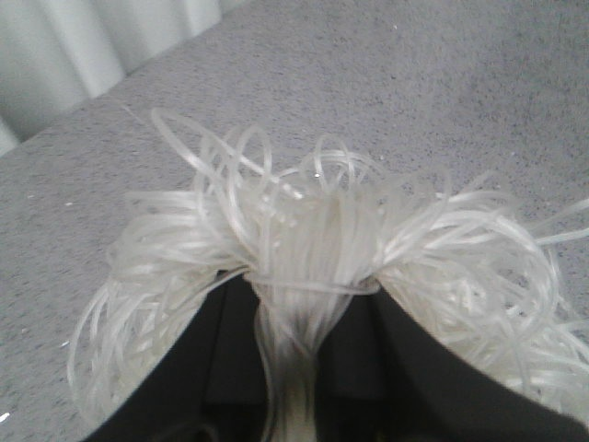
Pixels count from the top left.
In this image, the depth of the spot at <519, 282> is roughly 15.2 centimeters.
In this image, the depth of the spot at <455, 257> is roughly 13.3 centimeters.
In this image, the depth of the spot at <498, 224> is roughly 14.2 centimeters.
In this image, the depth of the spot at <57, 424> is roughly 27.3 centimeters.
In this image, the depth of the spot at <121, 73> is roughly 45.8 centimeters.
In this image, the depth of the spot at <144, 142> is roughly 40.6 centimeters.
